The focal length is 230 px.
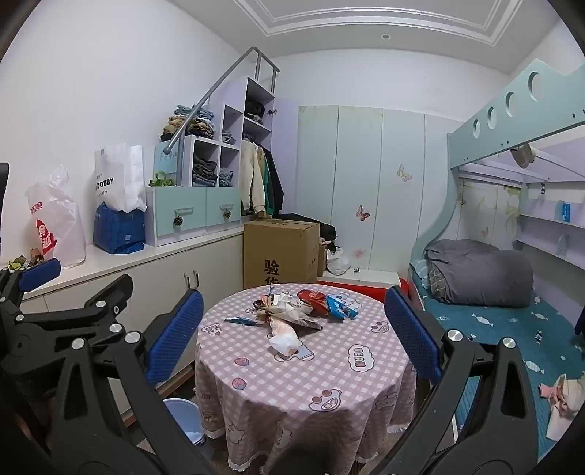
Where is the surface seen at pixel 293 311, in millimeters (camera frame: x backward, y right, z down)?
(-498, -2, 198)

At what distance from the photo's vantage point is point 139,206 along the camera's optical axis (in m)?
0.847

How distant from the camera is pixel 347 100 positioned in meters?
1.805

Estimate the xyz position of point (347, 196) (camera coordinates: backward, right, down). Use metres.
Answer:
(-1.918, 0.463, -0.254)

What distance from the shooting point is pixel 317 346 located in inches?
18.65

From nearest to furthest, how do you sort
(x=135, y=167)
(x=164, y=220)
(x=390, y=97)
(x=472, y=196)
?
1. (x=135, y=167)
2. (x=164, y=220)
3. (x=472, y=196)
4. (x=390, y=97)

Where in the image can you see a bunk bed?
(494, 311)

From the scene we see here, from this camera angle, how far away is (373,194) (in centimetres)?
184.3

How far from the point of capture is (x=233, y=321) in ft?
1.806

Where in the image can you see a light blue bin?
(185, 420)

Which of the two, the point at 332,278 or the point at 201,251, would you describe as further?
the point at 332,278

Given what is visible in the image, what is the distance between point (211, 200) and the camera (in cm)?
131.2

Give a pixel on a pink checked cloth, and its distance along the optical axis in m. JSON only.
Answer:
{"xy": [329, 365], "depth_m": 0.403}

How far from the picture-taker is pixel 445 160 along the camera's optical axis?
157.8 cm

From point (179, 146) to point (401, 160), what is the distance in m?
1.678

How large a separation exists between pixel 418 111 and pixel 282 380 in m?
2.135

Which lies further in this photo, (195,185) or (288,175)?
(288,175)

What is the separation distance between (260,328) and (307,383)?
0.723 ft

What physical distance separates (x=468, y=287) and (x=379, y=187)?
1.097 metres

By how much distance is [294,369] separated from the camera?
394mm
